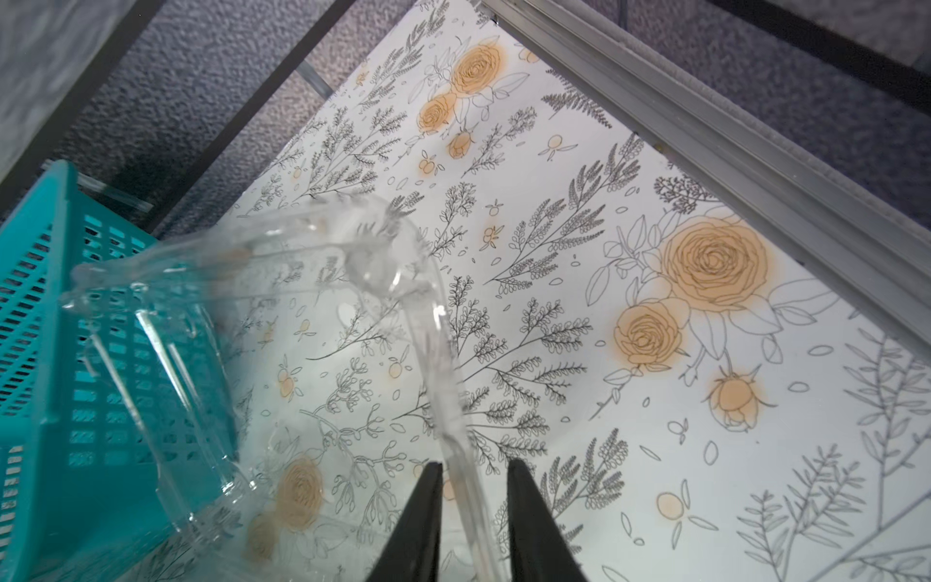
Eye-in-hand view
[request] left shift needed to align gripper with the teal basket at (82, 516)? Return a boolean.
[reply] true
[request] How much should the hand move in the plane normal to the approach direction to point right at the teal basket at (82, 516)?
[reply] 18.3 centimetres left and 6.8 centimetres down
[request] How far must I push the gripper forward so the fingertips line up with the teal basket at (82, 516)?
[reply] 2.9 centimetres
